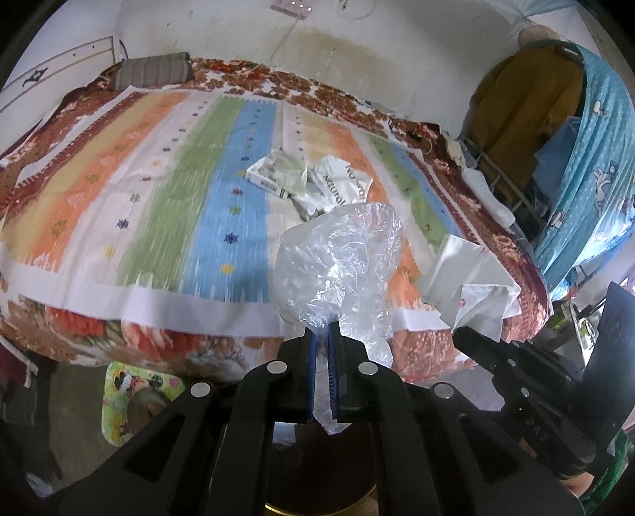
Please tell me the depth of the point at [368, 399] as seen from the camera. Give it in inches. It's 2.7 inches away.
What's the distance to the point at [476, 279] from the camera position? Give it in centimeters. It's about 14.0 centimeters away.
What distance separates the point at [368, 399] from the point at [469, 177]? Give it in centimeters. 134.2 centimeters or so.
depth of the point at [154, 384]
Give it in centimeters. The camera is 41.0 centimeters from the point at [154, 384].
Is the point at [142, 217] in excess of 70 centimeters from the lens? No.
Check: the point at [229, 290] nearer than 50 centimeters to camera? Yes.
